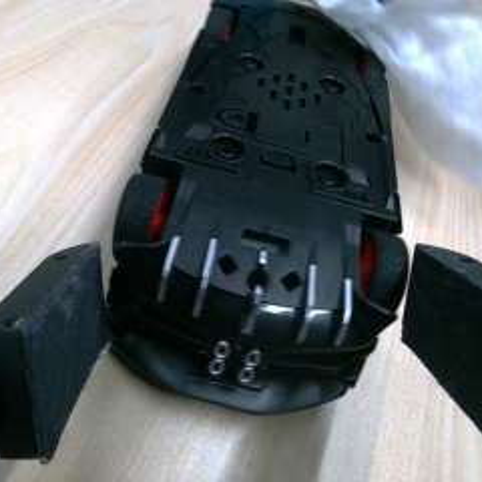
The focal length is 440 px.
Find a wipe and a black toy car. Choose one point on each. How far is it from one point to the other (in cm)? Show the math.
Wipe: at (454, 79), depth ~ 14.8 cm
Black toy car: at (260, 276), depth ~ 8.3 cm
Gap in the image plane ~ 9.6 cm
Depth gap = 14.8 - 8.3 = 6.5 cm
Total distance = sqrt(gap in the image plane**2 + depth gap**2) = sqrt(9.6**2 + 6.5**2) = 11.6 cm
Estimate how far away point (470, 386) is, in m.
0.07
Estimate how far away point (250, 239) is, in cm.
8.7
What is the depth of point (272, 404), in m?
0.09
